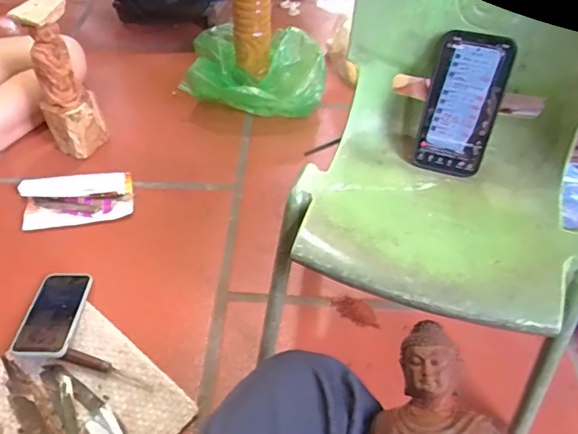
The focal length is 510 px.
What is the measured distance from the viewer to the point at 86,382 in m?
0.692

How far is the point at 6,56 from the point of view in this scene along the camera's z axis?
1.029 m

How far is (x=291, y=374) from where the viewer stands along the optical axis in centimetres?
49.4

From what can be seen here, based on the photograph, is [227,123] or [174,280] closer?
[174,280]

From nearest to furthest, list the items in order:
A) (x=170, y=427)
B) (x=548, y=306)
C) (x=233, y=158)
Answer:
(x=548, y=306), (x=170, y=427), (x=233, y=158)

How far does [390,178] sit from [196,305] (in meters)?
0.370

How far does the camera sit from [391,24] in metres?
0.590

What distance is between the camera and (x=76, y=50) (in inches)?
42.02

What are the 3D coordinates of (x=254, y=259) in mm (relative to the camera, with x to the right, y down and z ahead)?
(-57, 69, 836)

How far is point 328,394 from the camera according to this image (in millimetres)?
491

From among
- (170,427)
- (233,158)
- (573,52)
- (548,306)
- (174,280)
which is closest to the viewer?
(548,306)

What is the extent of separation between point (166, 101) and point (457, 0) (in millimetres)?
714

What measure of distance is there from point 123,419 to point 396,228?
43.0 centimetres

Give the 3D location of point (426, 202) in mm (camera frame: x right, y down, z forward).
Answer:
(156, -16, 596)

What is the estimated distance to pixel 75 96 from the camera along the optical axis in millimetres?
917

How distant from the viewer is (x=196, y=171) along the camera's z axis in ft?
3.212

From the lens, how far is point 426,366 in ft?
1.573

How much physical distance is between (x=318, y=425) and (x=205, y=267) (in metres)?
0.421

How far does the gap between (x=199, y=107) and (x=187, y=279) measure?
1.409 ft

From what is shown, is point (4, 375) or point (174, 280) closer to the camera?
point (4, 375)

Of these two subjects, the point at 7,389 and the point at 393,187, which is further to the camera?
the point at 7,389

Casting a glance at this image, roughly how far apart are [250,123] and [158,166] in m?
0.211

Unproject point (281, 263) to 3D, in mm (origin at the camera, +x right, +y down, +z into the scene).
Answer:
(-10, 57, 631)
